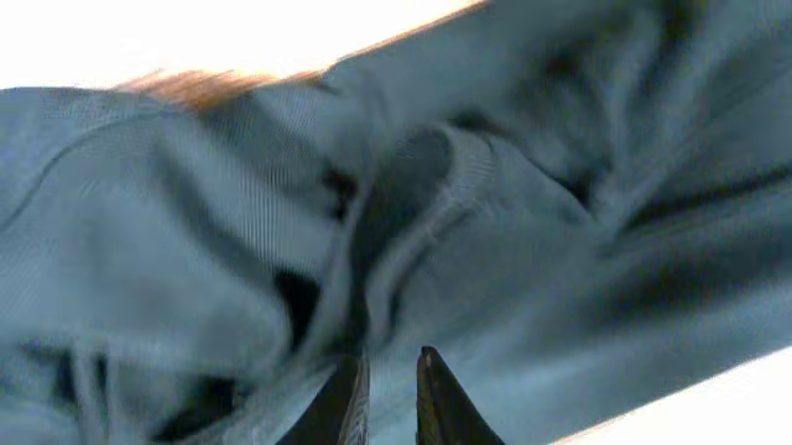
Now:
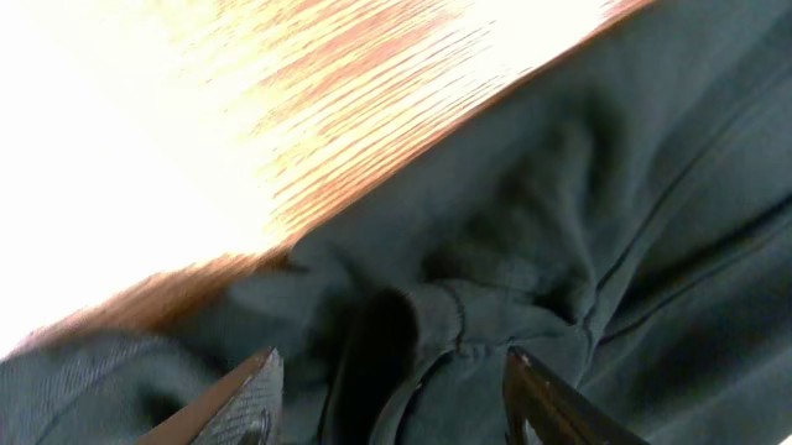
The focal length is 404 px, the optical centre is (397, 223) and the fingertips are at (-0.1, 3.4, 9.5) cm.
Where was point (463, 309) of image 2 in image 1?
[499, 164]
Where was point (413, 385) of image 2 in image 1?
[427, 237]
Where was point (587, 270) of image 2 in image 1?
[615, 166]
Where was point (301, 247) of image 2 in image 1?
[337, 70]
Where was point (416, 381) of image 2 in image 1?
[432, 233]
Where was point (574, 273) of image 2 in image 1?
[605, 164]
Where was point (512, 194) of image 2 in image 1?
[563, 71]
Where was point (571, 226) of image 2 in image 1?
[613, 117]
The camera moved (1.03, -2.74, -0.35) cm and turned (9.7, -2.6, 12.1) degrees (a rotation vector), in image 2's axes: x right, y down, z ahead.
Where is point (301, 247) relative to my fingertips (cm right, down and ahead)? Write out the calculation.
Same point in image 1: (337, 70)
Lens distortion: small
Without the rotation = (337, 70) rotated by (-9.7, 2.6, -12.1) degrees = (336, 157)
Shift in y = 157 - 247 = -90 px
Pixels from centre = 157 - 223 = -66 px
Depth = (focal length · move down - pixels from centre · move ahead) / shift = (404 · (-2.74) - (-66) · (-0.35)) / (-90) = (-1106.96 - 23.1) / (-90) = -1130.06 / (-90) = 12.6 cm
Right of the camera = (x - centre x) · depth / focal length = (301 - 397) · 12.6 / 404 = -3.0 cm
Down from the camera = (y - centre y) · depth / focal length = (247 - 223) · 12.6 / 404 = 0.7 cm
Offset = (right, down, depth) - fingertips = (-3.0, 0.7, 12.6) - (-0.1, 3.4, 9.5) = (-2.9, -2.7, 3.1) cm
Between the fingers? no
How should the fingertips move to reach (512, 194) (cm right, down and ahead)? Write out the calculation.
Same point in image 1: (563, 71)
Lens distortion: small
Without the rotation = (563, 71) rotated by (-9.7, 2.6, -12.1) degrees = (548, 111)
Shift in y = 111 - 194 = -83 px
Pixels from centre = 111 - 223 = -112 px
Depth = (focal length · move down - pixels from centre · move ahead) / shift = (404 · (-2.74) - (-112) · (-0.35)) / (-83) = (-1106.96 - 39.2) / (-83) = -1146.16 / (-83) = 13.8 cm
Right of the camera = (x - centre x) · depth / focal length = (512 - 397) · 13.8 / 404 = 3.9 cm
Down from the camera = (y - centre y) · depth / focal length = (194 - 223) · 13.8 / 404 = -1.0 cm
Offset = (right, down, depth) - fingertips = (3.9, -1.0, 13.8) - (-0.1, 3.4, 9.5) = (4.0, -4.4, 4.3) cm
Between the fingers? no
